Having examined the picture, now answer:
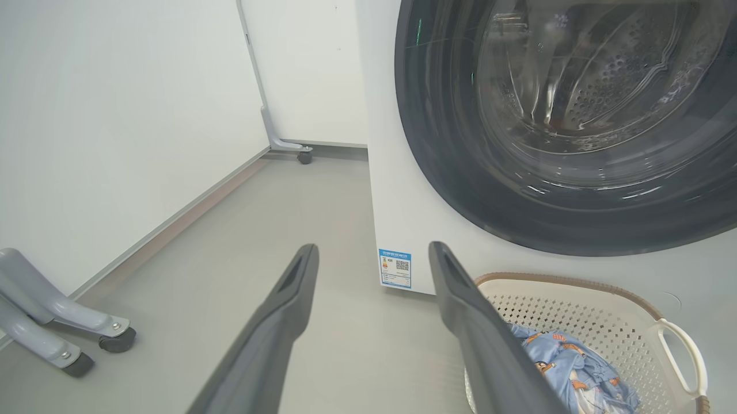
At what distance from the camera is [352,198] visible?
32.86 inches

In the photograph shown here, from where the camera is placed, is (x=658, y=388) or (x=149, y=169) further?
(x=149, y=169)

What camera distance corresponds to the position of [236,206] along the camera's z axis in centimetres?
83.9

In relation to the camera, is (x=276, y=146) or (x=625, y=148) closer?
(x=625, y=148)

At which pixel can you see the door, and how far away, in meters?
(460, 172), 0.355 meters

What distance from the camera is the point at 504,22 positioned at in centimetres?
28.6

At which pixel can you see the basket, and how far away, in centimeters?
[576, 305], 41.0 centimeters

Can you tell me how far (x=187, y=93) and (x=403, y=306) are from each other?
0.745 m

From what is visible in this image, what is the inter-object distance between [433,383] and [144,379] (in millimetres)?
482

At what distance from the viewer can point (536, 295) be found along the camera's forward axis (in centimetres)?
42.7

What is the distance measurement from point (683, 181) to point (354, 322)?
1.638 feet

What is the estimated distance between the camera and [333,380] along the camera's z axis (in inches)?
17.79

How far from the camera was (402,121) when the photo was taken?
0.342 meters

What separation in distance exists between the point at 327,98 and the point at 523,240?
743 mm

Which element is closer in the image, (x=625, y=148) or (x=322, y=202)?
(x=625, y=148)

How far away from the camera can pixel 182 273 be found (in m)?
0.646

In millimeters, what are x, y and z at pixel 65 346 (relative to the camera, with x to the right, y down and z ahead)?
(-530, 262, 466)

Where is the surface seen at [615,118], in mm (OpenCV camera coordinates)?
(283, -92, 315)

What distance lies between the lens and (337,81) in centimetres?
87.3
